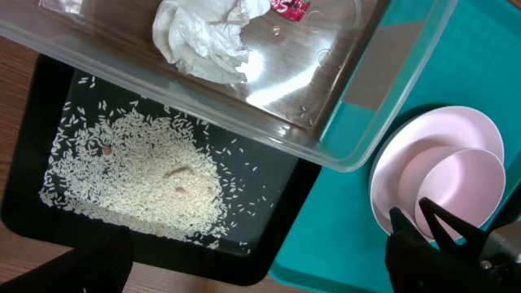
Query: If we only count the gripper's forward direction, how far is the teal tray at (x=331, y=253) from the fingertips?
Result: approximately 19.2 cm
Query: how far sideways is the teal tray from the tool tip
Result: right: 9.7 cm
